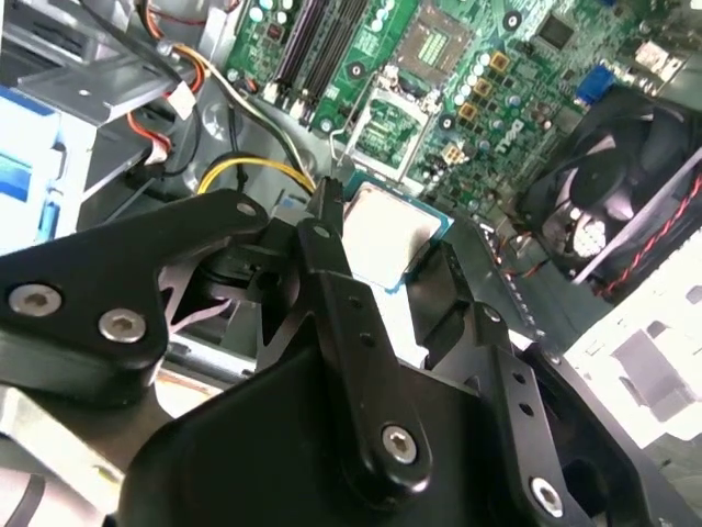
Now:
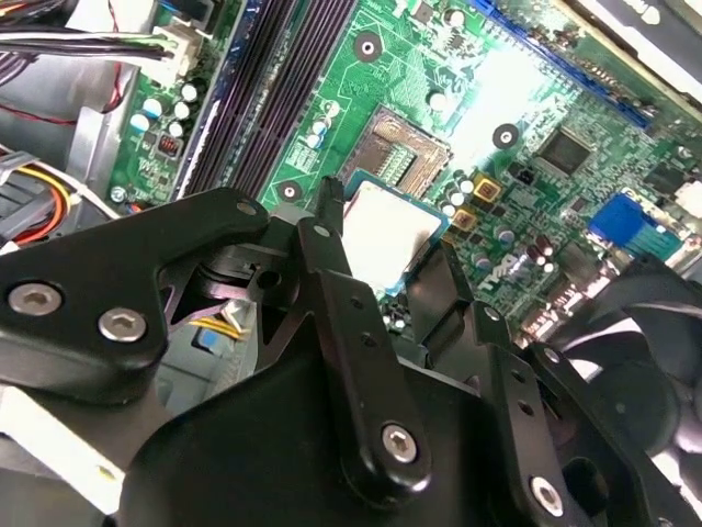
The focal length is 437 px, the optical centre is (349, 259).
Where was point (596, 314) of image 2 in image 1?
[580, 138]
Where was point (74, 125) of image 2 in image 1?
[203, 24]
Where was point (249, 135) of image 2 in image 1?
[331, 23]
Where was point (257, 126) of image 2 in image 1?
[337, 15]
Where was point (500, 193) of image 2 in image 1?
[509, 66]
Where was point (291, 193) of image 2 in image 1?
[357, 72]
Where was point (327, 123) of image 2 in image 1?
[386, 12]
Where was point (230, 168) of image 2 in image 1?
[315, 52]
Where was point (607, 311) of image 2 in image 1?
[589, 132]
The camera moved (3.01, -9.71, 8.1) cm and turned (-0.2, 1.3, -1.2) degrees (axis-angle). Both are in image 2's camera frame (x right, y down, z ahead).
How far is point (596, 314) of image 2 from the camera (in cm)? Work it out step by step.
Match in image 1: (580, 138)
Lens distortion: small
Corrected for the turn = (580, 138) rotated by (0.2, -1.3, 1.2) degrees = (570, 142)
Parallax in y = 142 - 314 = -172 px
Pixels from centre = 142 - 259 = -117 px
Depth = (focal length * move down - pixels from centre * move ahead) / parallax = (437 * (-9.71) - (-117) * 8.1) / (-172) = (-4243.27 - (-947.7)) / (-172) = -3295.57 / (-172) = 19.2 cm
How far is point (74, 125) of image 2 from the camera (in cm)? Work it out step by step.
Match in image 1: (203, 24)
Lens distortion: small
Corrected for the turn = (203, 24) rotated by (0.2, -1.3, 1.2) degrees = (197, 17)
Parallax in x = 197 - 74 = 123 px
Pixels from centre = 197 - 349 = -152 px
Depth = (focal length * move right - pixels from centre * move ahead) / parallax = (437 * 3.01 - (-152) * 8.1) / 123 = (1315.37 - (-1231.2)) / 123 = 2546.57 / 123 = 20.7 cm
